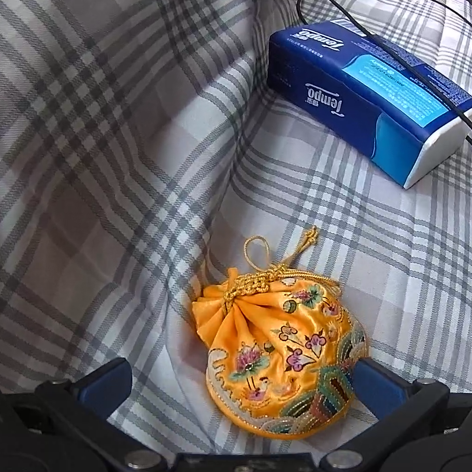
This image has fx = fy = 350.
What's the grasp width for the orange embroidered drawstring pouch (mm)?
About 77 mm, judging by the image.
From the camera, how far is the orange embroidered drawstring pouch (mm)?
I'd estimate 144 mm.
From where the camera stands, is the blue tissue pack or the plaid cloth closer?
Should be the plaid cloth.
